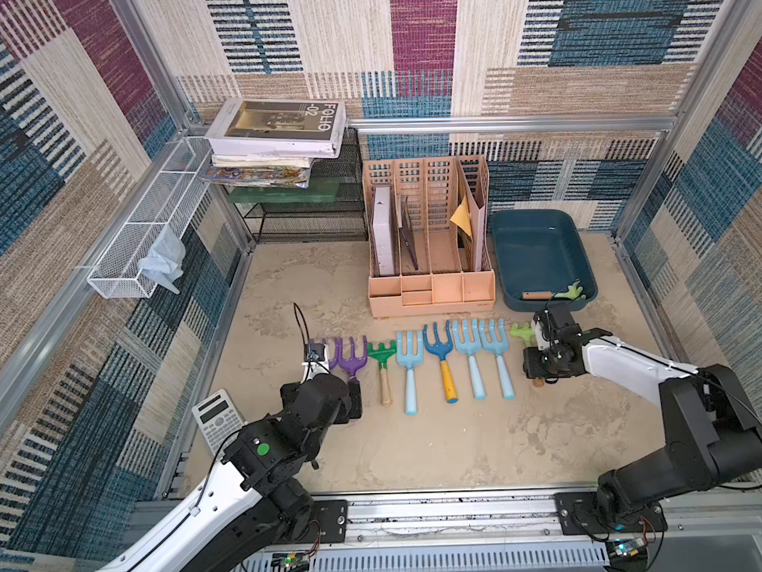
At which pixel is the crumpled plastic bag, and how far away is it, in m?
(162, 264), 0.672 m
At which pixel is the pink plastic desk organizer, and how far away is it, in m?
(420, 225), 1.223 m
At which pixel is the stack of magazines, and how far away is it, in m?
(257, 171), 0.839 m
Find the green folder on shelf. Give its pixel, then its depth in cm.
(317, 190), 103.2 cm
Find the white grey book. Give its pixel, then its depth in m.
(383, 219), 0.984 m
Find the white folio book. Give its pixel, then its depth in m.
(281, 128), 0.849 m
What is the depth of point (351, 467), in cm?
81.4
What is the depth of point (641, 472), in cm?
59.1
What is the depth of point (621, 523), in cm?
69.1
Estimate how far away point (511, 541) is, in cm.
73.5
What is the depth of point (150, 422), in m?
0.823
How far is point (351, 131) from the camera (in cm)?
95.1
